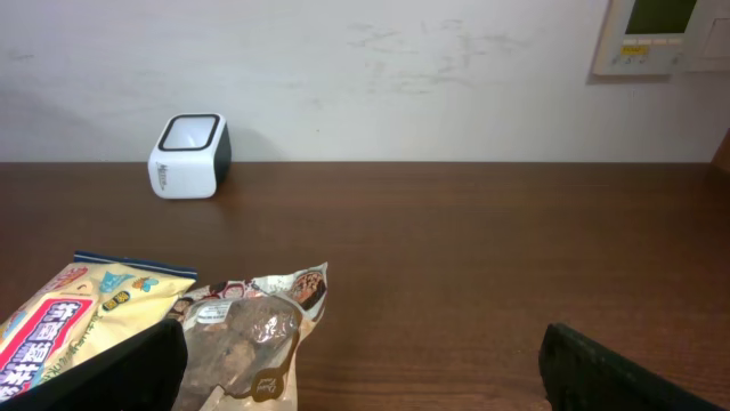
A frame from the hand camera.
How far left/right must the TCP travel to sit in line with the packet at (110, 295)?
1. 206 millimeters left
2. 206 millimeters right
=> 1.
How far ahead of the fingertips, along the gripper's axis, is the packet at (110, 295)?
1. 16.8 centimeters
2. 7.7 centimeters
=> 1.
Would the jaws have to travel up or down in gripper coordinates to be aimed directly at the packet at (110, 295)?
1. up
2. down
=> 2.
